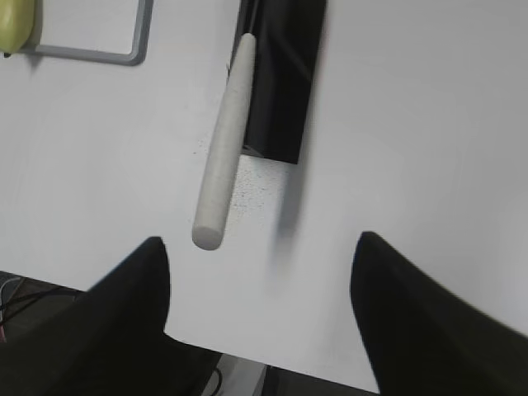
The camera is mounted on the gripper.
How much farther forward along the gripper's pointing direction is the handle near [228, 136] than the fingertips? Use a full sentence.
Looking down the gripper's axis, the fingertips are behind the handle near [228, 136] by 0.124 m.
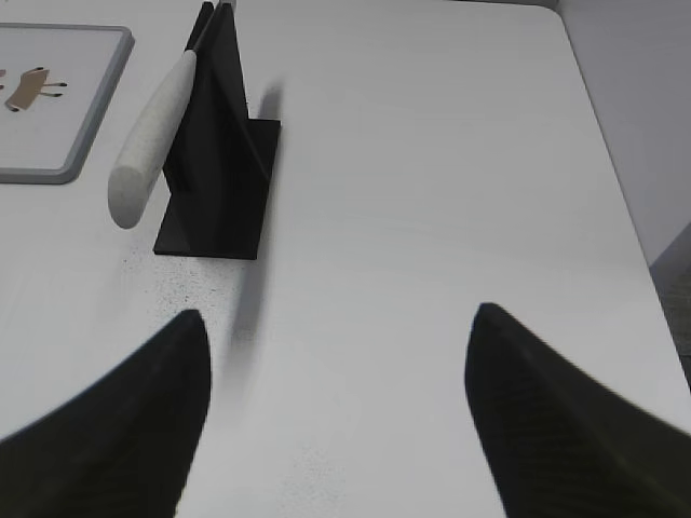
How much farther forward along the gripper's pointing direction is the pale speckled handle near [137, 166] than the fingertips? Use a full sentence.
Looking down the gripper's axis, the fingertips are behind the pale speckled handle near [137, 166] by 0.150 m.
